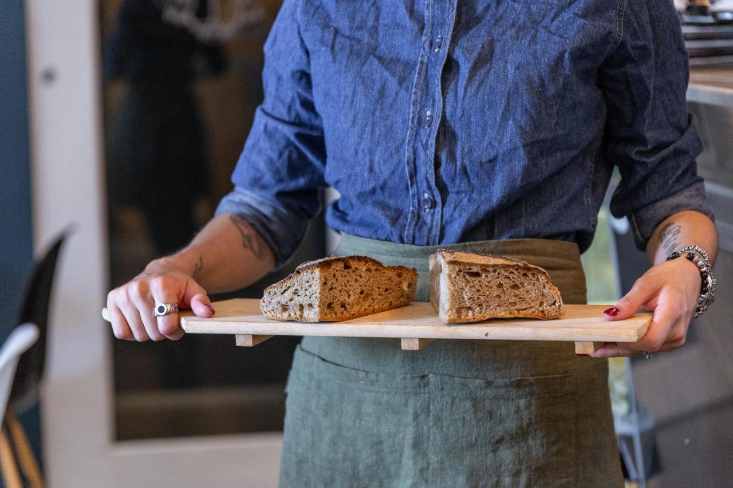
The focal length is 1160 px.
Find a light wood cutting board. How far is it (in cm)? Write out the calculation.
Pixel: (423, 328)
Opposite edges: (181, 324), (646, 328)
Size in the image = sqrt((646 - 181)^2 + (328 - 324)^2) = 465 px
Physical size ≈ 43.6 cm
Distance = focal length * physical size / size in the image = 1160 * 43.6 / 465 = 108.8 cm
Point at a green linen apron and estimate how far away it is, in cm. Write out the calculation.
Pixel: (450, 399)
Opposite edges: (288, 410), (605, 387)
Size in the image = sqrt((605 - 288)^2 + (410 - 387)^2) = 318 px
Physical size ≈ 33.6 cm
Distance = focal length * physical size / size in the image = 1160 * 33.6 / 318 = 122.6 cm
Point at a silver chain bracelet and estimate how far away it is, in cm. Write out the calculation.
Pixel: (704, 274)
Opposite edges: (690, 245), (706, 309)
Size in the image = sqrt((706 - 690)^2 + (309 - 245)^2) = 66 px
Physical size ≈ 6.5 cm
Distance = focal length * physical size / size in the image = 1160 * 6.5 / 66 = 114.2 cm
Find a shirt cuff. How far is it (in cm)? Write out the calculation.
Pixel: (267, 222)
Opposite edges: (229, 193), (299, 245)
Size in the image = sqrt((299 - 229)^2 + (245 - 193)^2) = 87 px
Physical size ≈ 10.4 cm
Distance = focal length * physical size / size in the image = 1160 * 10.4 / 87 = 138.7 cm
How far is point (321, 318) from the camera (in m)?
1.127
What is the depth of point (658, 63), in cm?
122.9
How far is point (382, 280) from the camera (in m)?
1.170
